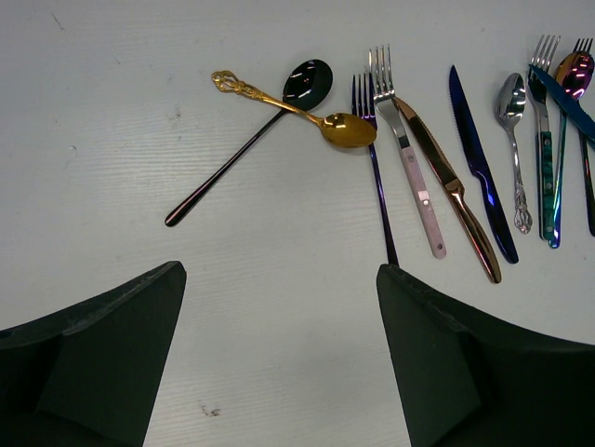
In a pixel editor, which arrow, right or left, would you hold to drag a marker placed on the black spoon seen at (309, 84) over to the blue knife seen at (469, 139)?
right
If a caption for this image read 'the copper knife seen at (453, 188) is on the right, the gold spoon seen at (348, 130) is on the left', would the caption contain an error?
no
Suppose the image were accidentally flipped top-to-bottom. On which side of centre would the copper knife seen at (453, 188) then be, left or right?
right
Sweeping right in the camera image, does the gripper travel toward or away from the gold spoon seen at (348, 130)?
toward
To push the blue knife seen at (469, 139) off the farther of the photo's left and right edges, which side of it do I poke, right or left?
right
